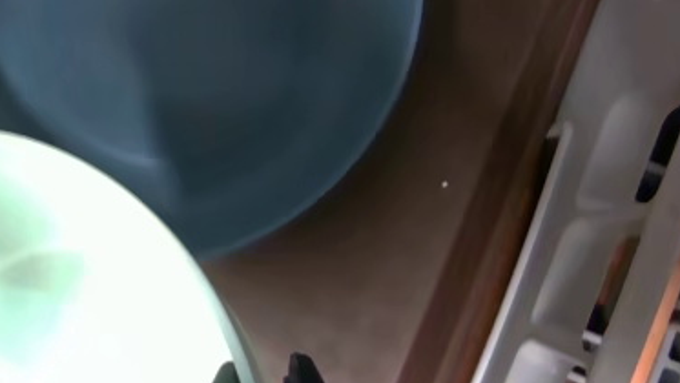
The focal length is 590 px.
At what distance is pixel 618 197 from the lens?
0.575 ft

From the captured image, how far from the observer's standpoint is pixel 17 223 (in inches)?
4.51

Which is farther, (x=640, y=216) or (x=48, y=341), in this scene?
(x=640, y=216)

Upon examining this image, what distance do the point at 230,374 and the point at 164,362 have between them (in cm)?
4.7

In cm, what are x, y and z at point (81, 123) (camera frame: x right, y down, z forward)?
(-11.2, -3.0, 24.4)

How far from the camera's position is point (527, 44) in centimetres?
25.7

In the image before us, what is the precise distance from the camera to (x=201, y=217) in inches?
8.66

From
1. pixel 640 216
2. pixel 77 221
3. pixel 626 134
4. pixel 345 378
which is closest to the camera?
pixel 77 221

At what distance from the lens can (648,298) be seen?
0.150m

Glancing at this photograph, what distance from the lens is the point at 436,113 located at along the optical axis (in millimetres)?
253

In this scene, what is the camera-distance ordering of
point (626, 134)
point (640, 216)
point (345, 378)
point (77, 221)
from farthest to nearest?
point (345, 378) → point (626, 134) → point (640, 216) → point (77, 221)

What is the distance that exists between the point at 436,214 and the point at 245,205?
0.080 m

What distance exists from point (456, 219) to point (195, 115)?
11.6 centimetres

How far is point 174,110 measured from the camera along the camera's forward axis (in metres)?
0.246

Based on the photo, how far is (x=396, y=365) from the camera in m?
0.242

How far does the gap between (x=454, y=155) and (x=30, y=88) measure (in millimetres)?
184

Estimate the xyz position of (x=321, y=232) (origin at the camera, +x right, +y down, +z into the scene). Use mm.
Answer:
(-8, 17, 247)

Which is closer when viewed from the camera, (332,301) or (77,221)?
(77,221)

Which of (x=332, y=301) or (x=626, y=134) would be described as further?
(x=332, y=301)

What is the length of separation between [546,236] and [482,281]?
0.038m

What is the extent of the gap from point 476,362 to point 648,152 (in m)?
0.099

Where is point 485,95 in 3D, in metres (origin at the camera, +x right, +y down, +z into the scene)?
(0.059, -0.039, 0.255)

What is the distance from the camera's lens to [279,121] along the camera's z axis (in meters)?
0.243
